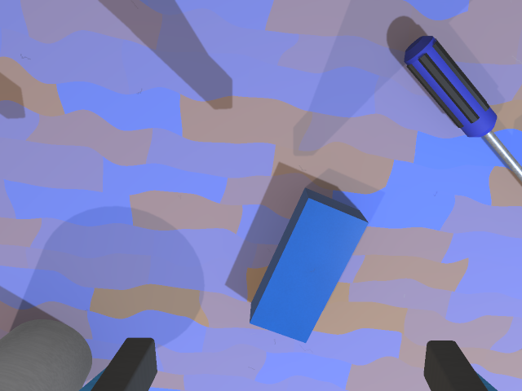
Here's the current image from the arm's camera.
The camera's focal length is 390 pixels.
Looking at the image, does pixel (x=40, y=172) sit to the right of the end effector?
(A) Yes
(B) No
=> B
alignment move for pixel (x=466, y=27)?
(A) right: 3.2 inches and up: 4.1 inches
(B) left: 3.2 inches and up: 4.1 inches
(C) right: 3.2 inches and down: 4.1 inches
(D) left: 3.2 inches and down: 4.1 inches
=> A
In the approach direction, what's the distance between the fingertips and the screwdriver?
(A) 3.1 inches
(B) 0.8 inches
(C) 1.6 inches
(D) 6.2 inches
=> A
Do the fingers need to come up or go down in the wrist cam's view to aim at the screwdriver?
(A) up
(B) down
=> A
